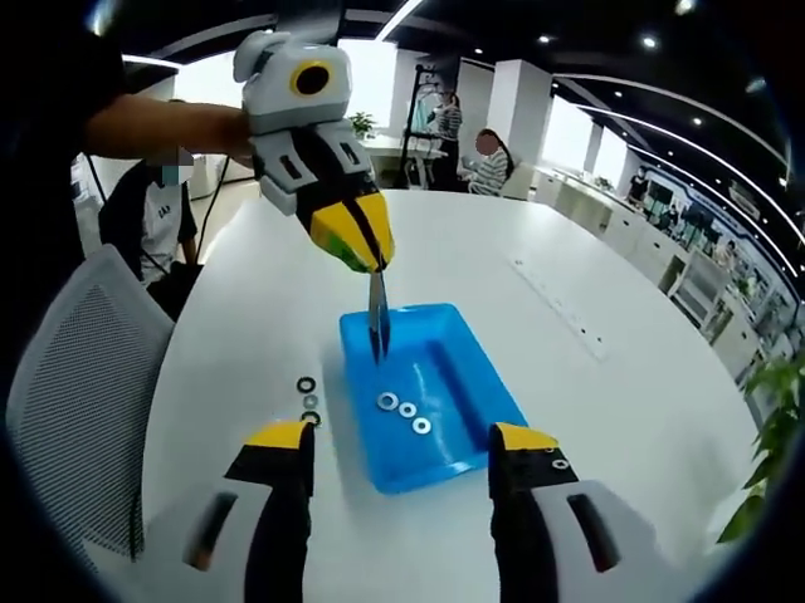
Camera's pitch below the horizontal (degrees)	38
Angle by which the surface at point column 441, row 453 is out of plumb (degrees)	89
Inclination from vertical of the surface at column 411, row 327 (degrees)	9
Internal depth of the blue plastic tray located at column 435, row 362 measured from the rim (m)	0.05
